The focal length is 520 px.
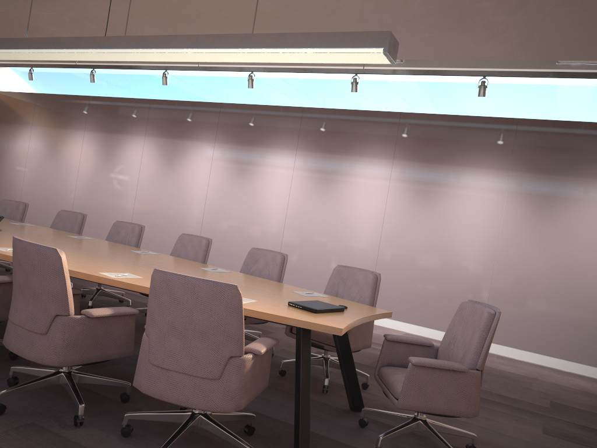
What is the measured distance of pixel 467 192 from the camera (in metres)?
6.90

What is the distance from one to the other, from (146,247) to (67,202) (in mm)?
2218

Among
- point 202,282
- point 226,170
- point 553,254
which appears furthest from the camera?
point 226,170

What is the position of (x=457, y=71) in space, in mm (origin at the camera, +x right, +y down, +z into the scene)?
(1777, -1705, 5782)

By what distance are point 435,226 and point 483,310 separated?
3.98 metres

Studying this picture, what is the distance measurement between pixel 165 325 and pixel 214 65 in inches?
281

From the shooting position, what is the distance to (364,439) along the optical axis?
3.24m

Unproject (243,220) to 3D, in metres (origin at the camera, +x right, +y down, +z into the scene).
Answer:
(-0.89, -0.06, 8.39)

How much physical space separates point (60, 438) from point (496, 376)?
14.3 ft

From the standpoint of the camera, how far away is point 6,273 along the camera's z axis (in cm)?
673

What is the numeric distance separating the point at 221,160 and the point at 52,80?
507cm

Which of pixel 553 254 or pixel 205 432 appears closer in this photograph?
pixel 205 432

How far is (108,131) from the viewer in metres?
9.81

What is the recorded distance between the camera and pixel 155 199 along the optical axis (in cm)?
920

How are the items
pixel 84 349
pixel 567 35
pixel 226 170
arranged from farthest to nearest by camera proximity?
pixel 226 170
pixel 567 35
pixel 84 349

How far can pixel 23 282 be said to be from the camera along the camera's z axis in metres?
2.82

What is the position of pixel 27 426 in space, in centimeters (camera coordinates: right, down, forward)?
(-142, 106, 271)

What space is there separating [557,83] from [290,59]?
4.74 metres

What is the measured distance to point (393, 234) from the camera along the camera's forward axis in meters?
7.29

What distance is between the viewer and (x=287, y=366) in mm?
4583

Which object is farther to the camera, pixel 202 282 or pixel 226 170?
pixel 226 170

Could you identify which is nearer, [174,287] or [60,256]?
[174,287]

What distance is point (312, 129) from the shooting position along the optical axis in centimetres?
795
